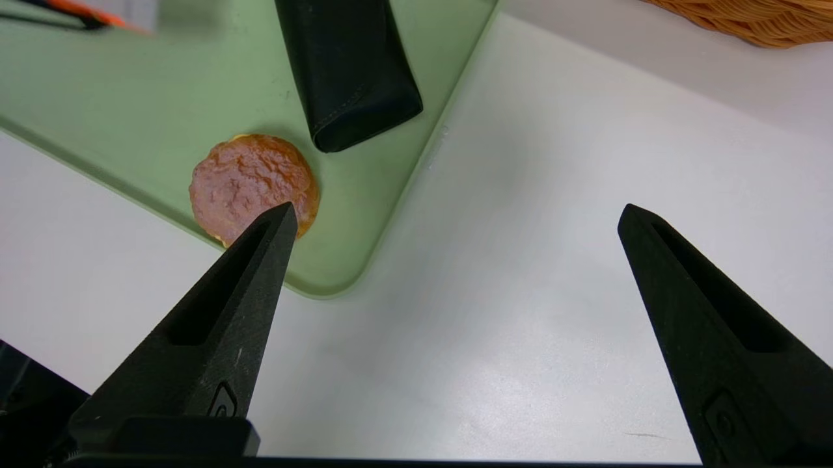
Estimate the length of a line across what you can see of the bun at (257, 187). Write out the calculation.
Real size ≈ 7.3 cm
Opposite edges: (189, 197), (316, 180)
Size in the image = √((316 - 189)² + (197 - 180)²) = 128 px
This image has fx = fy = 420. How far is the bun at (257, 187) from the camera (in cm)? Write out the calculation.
Depth = focal length · real size / size in the image = 420 · 7.3 / 128 = 24.0 cm
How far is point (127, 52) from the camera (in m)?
0.307
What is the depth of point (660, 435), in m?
0.256
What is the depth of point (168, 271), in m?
0.298
